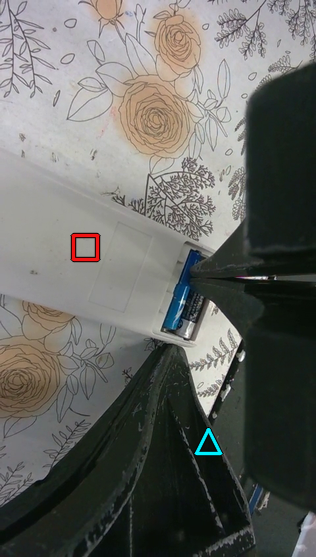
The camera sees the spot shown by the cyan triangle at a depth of 12.5 cm.
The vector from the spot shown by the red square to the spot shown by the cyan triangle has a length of 10.1 cm.
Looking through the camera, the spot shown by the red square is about 12.1 cm away.
